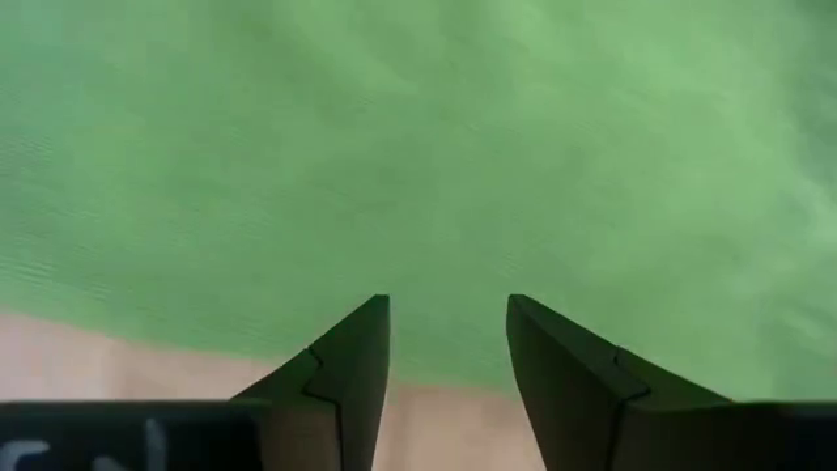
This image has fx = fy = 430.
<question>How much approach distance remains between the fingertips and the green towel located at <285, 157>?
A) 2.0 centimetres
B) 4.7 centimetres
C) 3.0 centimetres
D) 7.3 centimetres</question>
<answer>B)</answer>
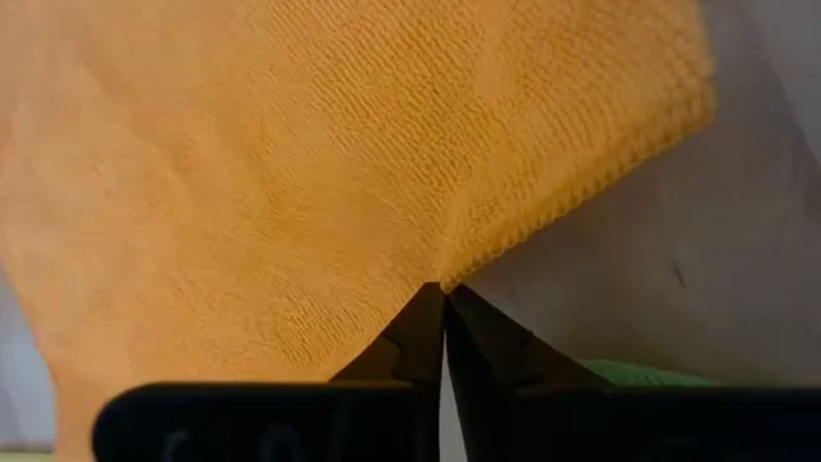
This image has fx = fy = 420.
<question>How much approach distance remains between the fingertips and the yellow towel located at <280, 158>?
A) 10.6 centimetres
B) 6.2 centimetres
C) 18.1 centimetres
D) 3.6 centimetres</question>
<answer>D)</answer>
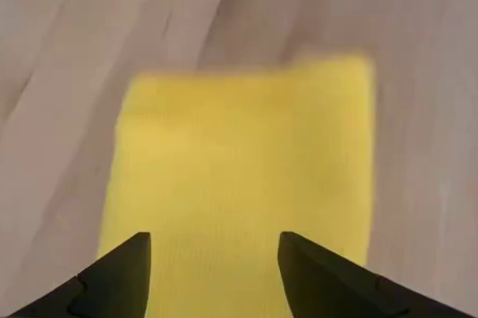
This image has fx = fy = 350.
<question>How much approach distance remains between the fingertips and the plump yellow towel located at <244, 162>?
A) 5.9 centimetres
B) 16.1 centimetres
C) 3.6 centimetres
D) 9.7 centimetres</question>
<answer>A)</answer>
